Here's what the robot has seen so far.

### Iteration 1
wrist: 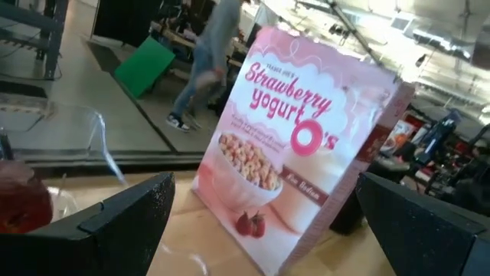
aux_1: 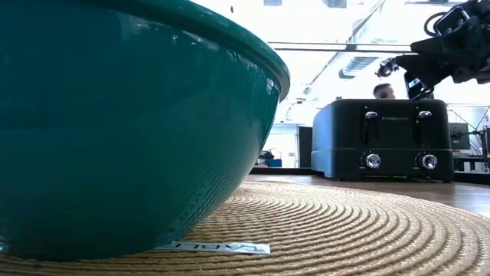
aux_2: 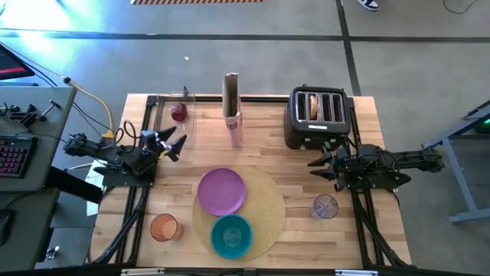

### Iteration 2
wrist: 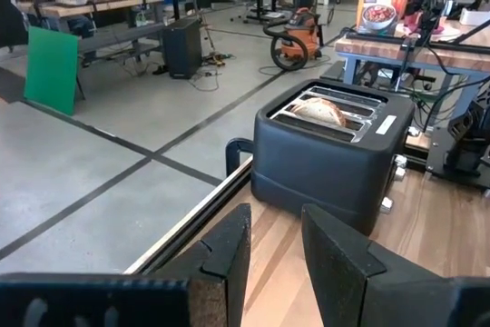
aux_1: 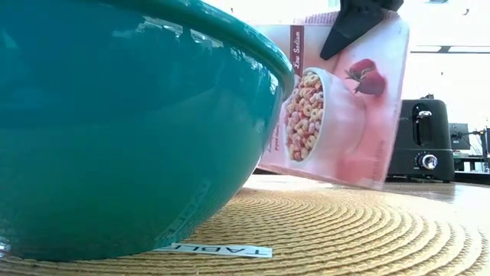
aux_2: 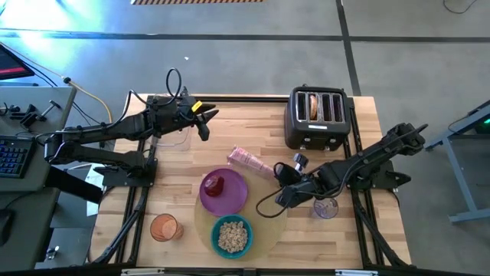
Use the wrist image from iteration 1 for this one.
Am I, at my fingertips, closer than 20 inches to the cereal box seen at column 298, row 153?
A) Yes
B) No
A) Yes
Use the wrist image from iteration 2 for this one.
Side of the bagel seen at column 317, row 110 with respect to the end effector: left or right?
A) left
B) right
B) right
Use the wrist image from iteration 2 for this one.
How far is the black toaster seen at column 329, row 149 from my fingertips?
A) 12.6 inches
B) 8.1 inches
A) 12.6 inches
